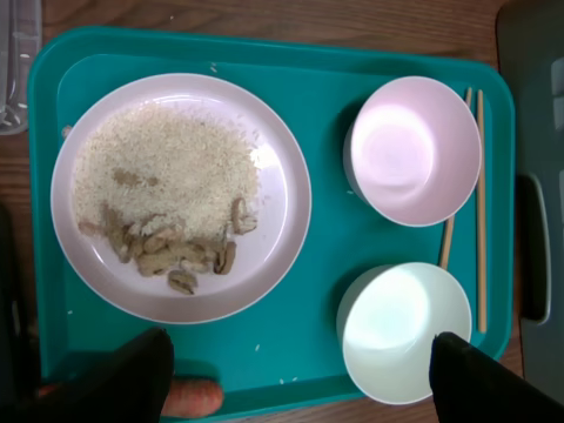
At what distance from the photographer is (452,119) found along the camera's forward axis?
0.315 metres

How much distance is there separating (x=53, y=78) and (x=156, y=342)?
261 millimetres

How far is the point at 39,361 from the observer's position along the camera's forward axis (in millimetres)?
286

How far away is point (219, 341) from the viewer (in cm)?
31.6

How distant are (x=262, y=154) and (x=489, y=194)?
232 millimetres

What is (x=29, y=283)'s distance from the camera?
286 mm

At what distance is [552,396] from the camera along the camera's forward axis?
0.372 metres

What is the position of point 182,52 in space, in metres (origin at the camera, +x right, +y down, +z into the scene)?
(-0.075, -0.121, 0.293)

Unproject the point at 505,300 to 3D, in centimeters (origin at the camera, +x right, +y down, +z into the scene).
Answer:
(22.4, 8.9, 36.7)

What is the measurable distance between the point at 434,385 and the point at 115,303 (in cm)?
24.4

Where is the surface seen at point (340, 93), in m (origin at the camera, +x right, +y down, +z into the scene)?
(0.051, -0.102, 0.329)

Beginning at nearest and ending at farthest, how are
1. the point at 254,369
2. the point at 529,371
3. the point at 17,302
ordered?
the point at 17,302, the point at 254,369, the point at 529,371

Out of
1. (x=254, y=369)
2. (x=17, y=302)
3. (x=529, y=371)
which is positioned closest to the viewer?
(x=17, y=302)

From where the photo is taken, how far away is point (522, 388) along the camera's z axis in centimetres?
6.2

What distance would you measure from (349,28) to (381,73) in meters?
0.047

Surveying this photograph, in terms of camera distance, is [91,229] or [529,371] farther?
[529,371]

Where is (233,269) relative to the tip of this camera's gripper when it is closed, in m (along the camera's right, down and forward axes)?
(-0.043, 0.013, 0.215)

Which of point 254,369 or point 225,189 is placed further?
point 254,369

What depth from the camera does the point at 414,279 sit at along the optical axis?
340 mm

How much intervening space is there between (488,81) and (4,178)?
1.350 ft

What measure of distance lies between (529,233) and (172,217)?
1.121 ft

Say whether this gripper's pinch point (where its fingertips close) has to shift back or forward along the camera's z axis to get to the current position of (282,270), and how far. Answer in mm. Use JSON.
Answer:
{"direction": "forward", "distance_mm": 212}

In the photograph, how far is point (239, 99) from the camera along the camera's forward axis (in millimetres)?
295

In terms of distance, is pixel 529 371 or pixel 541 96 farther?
pixel 529 371

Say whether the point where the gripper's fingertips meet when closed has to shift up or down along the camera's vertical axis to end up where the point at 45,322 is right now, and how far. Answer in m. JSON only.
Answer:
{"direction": "down", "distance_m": 0.044}

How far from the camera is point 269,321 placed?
325mm

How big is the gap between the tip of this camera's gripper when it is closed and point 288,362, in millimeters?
255
